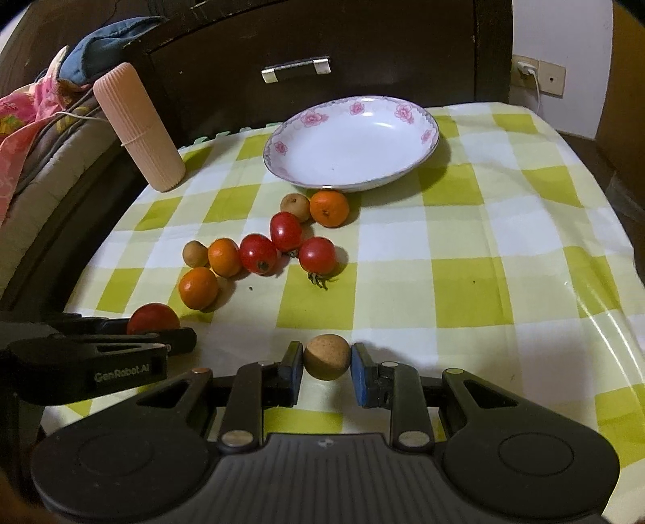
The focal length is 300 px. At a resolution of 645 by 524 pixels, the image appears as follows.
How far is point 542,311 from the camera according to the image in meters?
0.172

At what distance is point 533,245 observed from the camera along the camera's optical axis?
0.646 feet

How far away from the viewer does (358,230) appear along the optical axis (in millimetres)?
253

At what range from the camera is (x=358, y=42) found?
0.282 metres

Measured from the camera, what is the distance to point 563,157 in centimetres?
22.9

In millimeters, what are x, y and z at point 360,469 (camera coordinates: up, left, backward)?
(-35, -7, -48)

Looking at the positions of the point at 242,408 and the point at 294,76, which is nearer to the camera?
the point at 242,408

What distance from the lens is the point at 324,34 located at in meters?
0.279

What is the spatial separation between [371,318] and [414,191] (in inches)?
5.29

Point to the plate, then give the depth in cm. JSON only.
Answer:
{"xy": [356, 144], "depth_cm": 31.6}

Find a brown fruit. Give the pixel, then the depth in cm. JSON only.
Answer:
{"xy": [326, 356], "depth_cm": 13.8}

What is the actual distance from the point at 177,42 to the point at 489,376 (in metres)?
0.534

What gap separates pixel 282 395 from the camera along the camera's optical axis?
0.322 ft

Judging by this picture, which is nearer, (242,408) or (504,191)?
(242,408)

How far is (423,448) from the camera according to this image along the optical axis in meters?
0.054

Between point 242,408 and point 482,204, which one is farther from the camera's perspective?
point 482,204

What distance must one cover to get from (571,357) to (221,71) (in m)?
0.511

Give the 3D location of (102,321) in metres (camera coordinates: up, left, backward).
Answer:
(-0.030, 0.166, -0.177)

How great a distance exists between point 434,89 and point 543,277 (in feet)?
0.912
